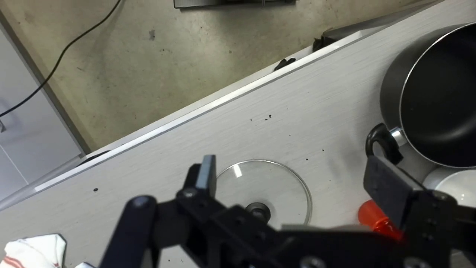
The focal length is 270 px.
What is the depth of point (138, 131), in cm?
137.6
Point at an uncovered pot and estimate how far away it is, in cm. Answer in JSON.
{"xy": [438, 100], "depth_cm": 55.4}
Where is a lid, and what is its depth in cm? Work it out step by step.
Position in the image: (268, 191)
Edge pixels: (223, 170), (310, 210)
Apparent size = sqrt((310 - 223)^2 + (210 - 170)^2) = 96 px
Physical size: about 22.7 cm
Distance from the camera = focal length * physical size / apparent size = 270 * 22.7 / 96 = 63.8 cm
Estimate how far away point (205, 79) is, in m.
1.527
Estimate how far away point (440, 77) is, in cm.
54.2
